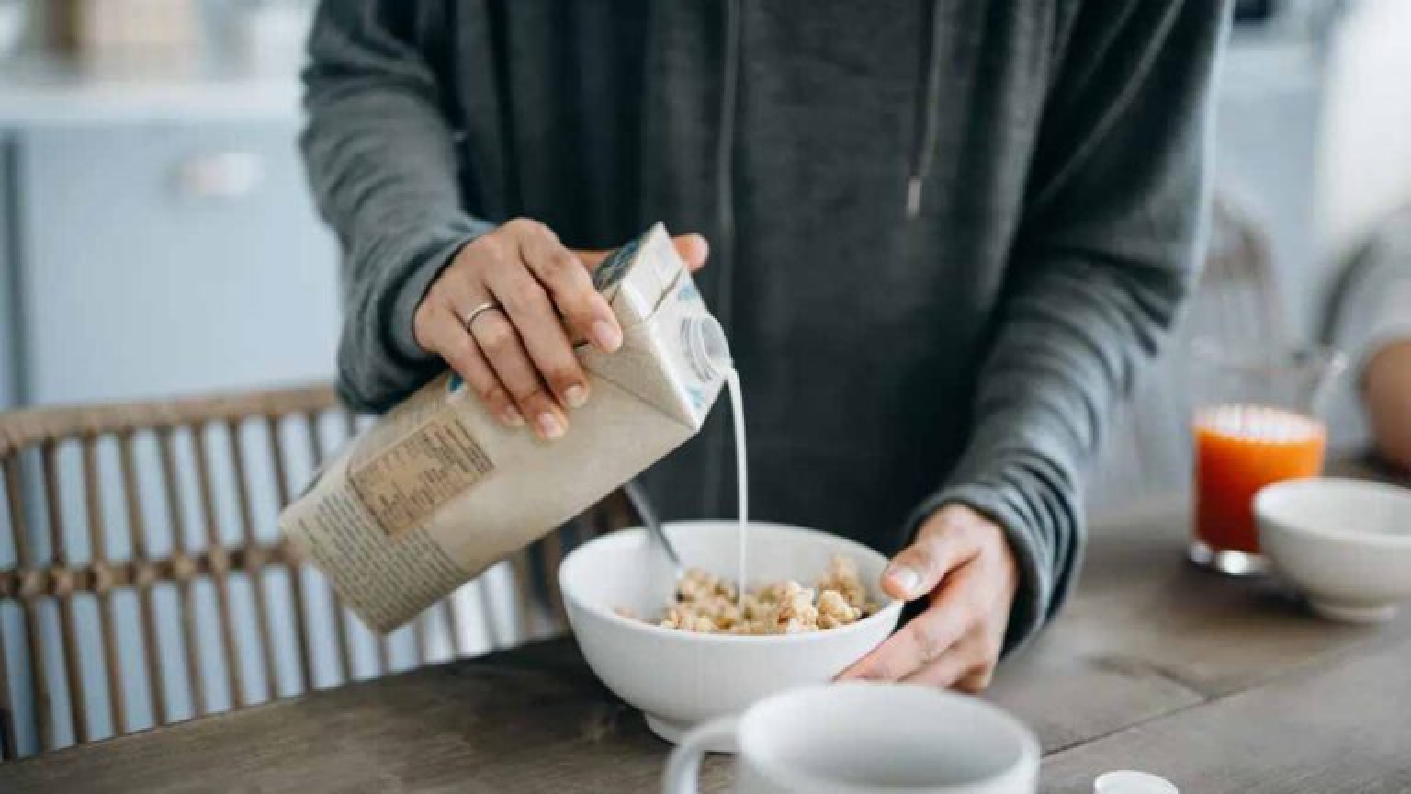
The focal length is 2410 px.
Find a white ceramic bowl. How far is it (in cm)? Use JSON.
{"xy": [710, 660], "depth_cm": 100.6}
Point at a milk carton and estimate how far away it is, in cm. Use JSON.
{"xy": [507, 475], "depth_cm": 104.6}
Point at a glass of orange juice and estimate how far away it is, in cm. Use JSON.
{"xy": [1252, 440], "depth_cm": 133.2}
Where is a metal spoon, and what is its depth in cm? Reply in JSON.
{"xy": [653, 522], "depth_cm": 112.2}
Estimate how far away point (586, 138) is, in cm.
136.3
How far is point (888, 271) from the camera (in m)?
1.341
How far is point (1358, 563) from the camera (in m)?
1.205
